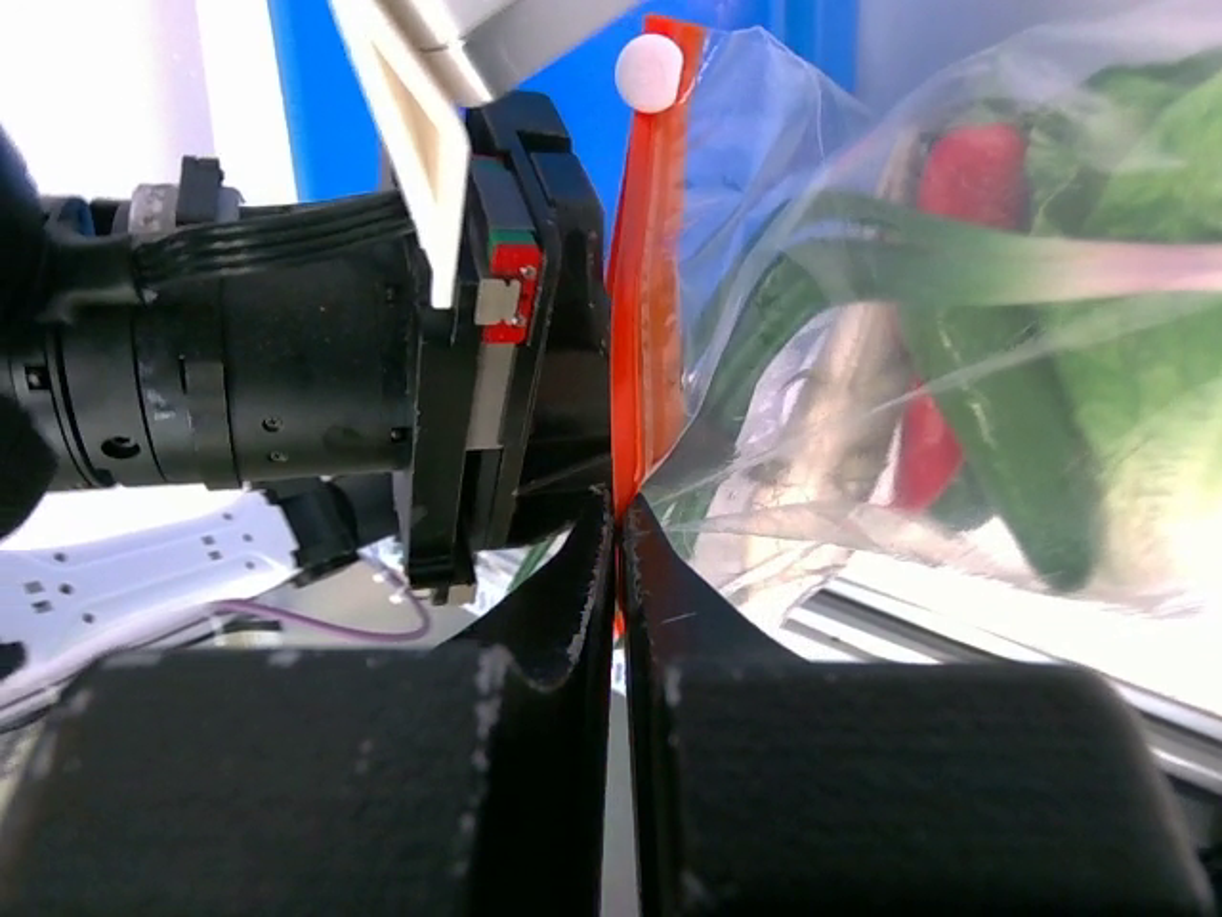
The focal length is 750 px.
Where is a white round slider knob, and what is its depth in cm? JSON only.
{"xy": [650, 71], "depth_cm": 18.0}
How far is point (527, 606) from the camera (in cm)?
9.7
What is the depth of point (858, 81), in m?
0.358
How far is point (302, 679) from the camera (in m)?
0.040
